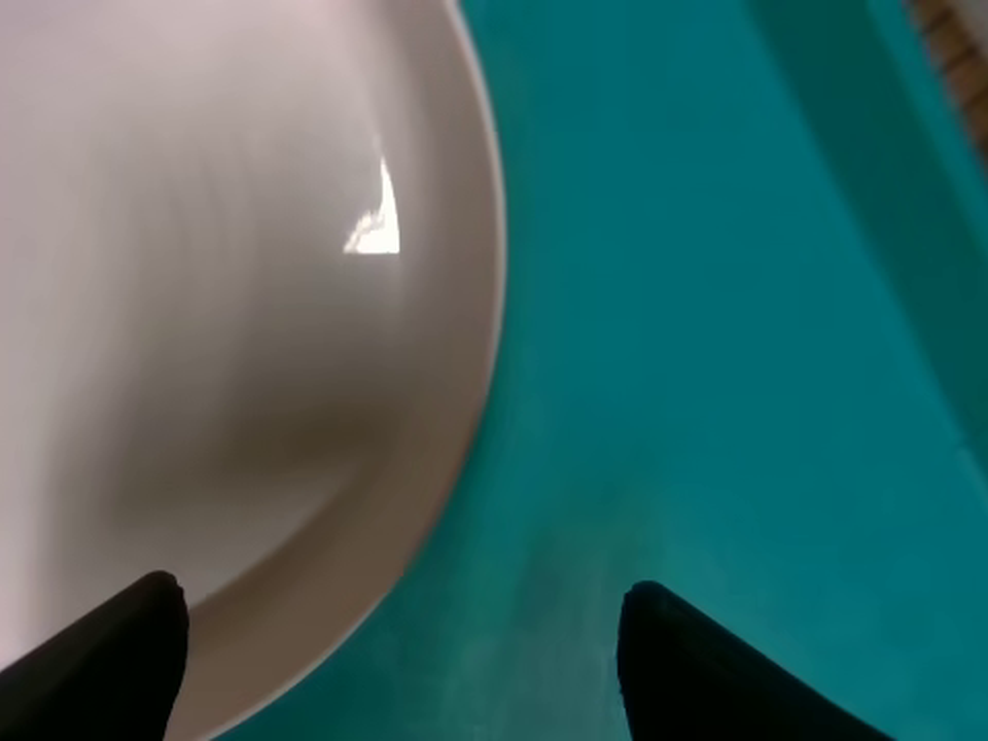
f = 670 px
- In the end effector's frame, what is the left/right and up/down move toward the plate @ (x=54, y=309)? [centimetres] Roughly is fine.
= 6 left, 3 up
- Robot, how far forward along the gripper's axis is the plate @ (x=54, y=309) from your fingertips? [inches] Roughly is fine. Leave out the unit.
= 2
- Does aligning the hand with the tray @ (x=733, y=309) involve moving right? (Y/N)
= Y
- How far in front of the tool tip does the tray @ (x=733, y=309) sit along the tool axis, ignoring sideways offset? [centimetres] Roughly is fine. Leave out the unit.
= 6
